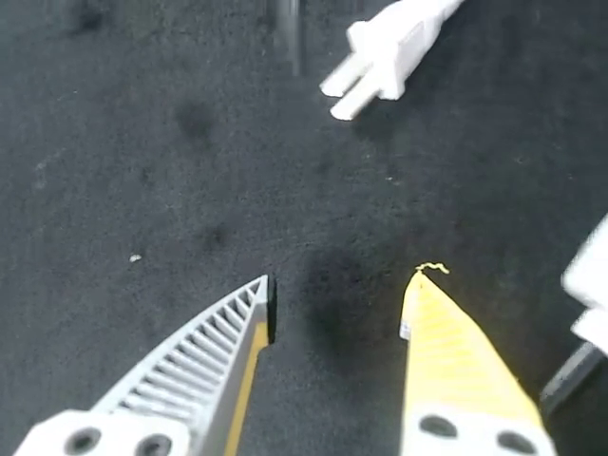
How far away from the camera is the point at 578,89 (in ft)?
0.389

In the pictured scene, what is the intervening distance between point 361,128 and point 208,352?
0.080 m

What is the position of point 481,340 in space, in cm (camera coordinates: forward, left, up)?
(9.7, -4.2, -2.6)

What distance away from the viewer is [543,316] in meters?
0.117

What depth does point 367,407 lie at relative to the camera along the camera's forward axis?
127mm

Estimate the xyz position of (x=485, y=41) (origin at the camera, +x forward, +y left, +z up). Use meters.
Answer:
(0.126, -0.056, 0.053)

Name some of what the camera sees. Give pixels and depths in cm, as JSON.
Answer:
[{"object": "white plug", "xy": [389, 48], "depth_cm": 11.6}]

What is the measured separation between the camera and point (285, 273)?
138 millimetres

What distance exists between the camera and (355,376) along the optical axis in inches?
5.07

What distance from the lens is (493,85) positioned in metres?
0.125

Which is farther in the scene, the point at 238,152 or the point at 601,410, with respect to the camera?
the point at 238,152

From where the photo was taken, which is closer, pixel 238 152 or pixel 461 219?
pixel 461 219

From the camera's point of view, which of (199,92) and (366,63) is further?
(199,92)

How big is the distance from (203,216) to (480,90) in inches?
3.71

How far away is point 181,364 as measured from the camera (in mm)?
92

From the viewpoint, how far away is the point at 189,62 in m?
0.153
